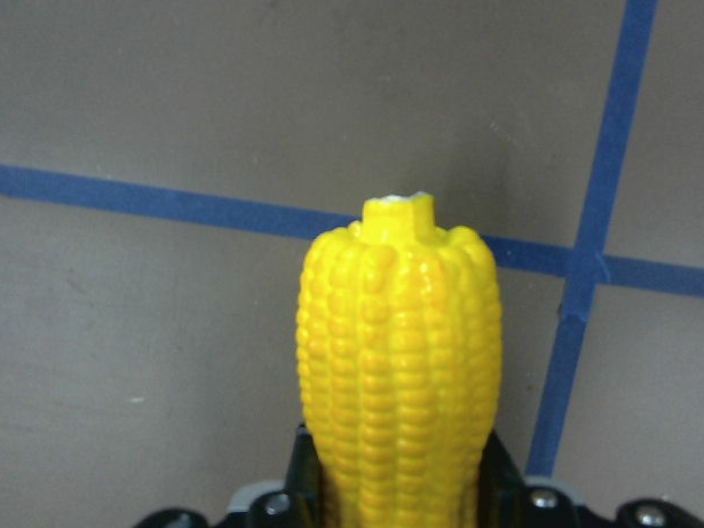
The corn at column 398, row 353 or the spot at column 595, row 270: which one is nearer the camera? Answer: the corn at column 398, row 353
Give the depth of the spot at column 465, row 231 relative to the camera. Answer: 0.129 m
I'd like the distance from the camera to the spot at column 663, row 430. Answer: 0.187 m
